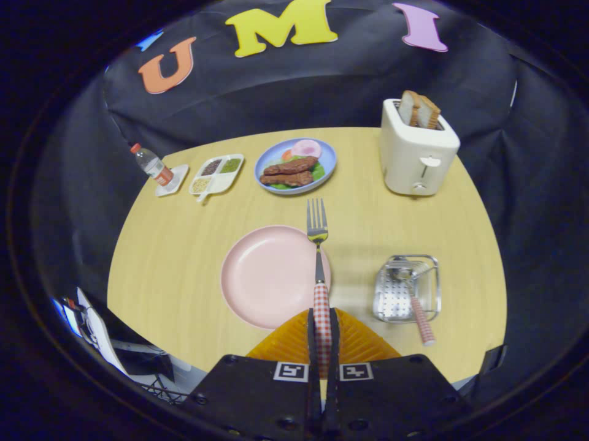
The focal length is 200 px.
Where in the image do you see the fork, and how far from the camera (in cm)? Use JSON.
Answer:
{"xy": [317, 237], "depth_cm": 19.2}

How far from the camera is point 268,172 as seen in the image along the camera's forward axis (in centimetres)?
45.3

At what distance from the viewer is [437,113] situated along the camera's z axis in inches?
9.29

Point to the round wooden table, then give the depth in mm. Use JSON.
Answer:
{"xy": [177, 245], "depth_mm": 438}

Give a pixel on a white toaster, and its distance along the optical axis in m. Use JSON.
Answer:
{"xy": [418, 150], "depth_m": 0.256}

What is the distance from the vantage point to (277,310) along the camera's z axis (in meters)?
0.30

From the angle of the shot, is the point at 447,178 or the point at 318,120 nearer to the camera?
the point at 447,178

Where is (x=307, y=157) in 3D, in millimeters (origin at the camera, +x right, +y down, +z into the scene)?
(28, -181, 470)

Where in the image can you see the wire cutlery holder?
(407, 288)

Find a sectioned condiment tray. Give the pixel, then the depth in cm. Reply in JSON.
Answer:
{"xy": [217, 174], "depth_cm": 52.2}

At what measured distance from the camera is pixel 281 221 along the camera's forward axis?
411 millimetres

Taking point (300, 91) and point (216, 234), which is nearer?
point (216, 234)

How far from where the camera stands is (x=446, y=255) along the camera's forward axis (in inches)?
11.04

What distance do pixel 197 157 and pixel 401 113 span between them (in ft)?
2.23

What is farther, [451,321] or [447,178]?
[447,178]

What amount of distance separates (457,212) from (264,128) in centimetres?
71.7

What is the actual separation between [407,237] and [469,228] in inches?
6.26

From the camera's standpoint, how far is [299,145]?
1.672 ft

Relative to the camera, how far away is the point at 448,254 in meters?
0.28

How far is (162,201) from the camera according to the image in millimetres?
563

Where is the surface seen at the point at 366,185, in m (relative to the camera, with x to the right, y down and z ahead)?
(0.160, -0.091, 0.418)

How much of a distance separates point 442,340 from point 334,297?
21.6 cm

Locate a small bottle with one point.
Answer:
(153, 165)
